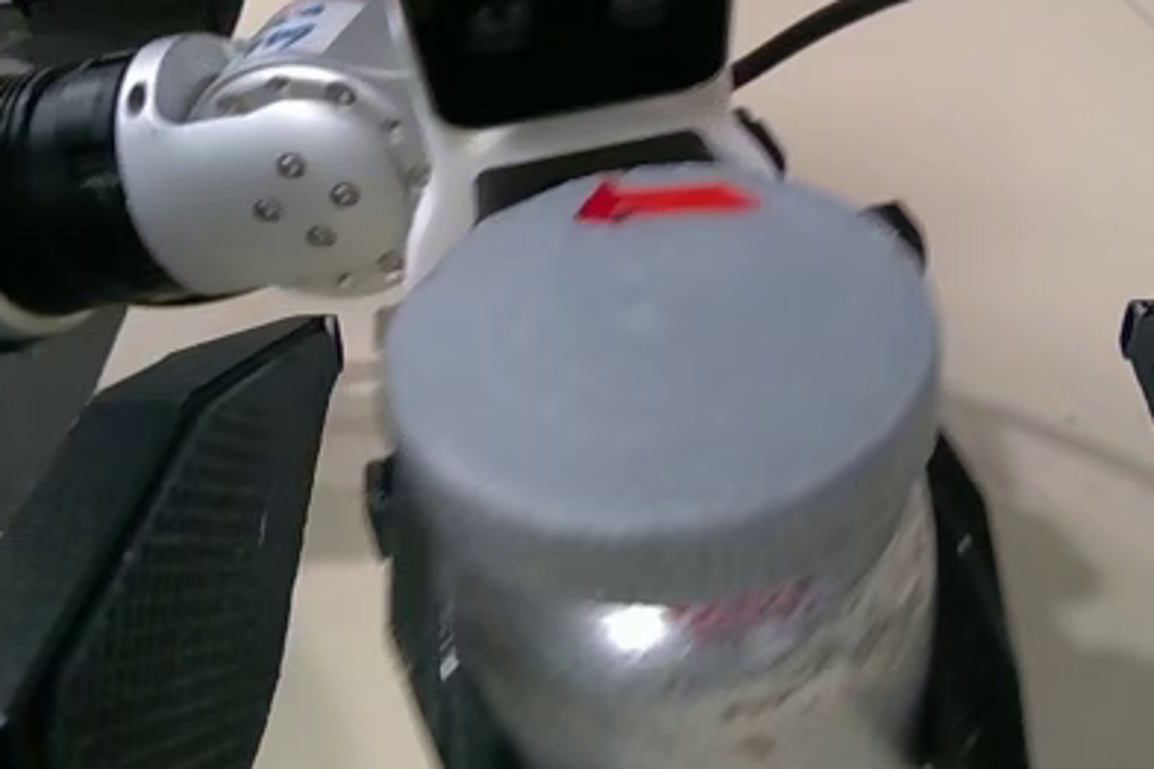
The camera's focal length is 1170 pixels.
### How much is the width of the lid @ 662,391?
a) 0.5 centimetres b) 2.1 centimetres c) 4.2 centimetres d) 1.0 centimetres
c) 4.2 centimetres

